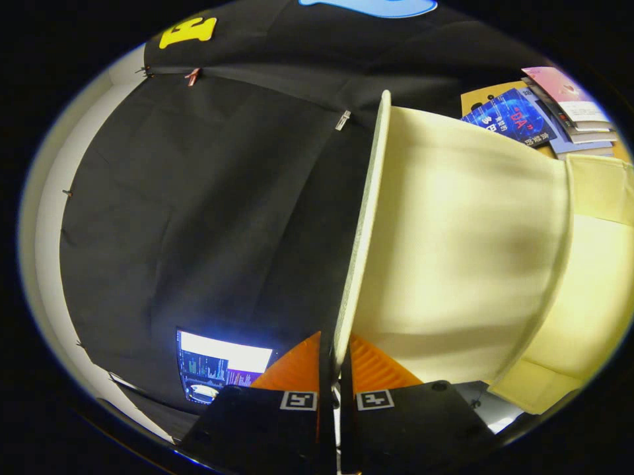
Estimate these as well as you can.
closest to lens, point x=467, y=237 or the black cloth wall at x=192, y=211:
Point x=467, y=237.
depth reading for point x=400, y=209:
0.157 m.
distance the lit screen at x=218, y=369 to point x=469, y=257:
0.880 m.
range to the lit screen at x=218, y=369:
0.609 m.
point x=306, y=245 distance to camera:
0.764 m.
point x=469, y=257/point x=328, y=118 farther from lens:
Point x=328, y=118.
